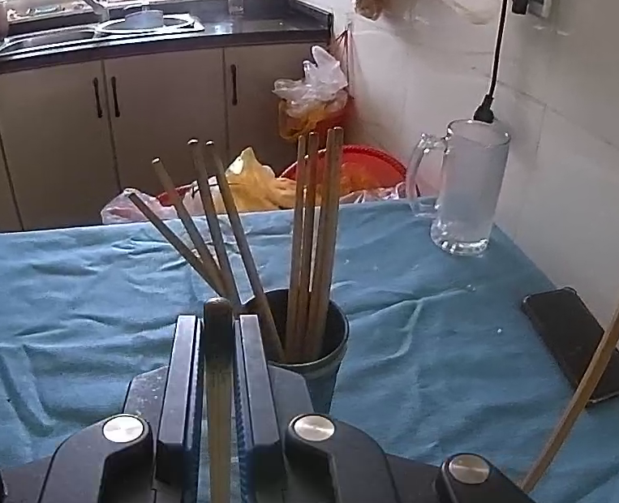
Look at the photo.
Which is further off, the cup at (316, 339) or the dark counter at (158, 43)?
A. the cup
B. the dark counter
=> B
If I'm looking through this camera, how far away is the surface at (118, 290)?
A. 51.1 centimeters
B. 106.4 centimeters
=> A
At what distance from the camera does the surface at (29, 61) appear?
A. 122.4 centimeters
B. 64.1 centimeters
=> A
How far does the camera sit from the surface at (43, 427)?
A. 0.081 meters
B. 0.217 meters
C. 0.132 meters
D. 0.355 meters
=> D
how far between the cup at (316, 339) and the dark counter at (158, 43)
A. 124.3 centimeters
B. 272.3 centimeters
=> A
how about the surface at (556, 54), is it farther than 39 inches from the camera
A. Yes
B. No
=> B
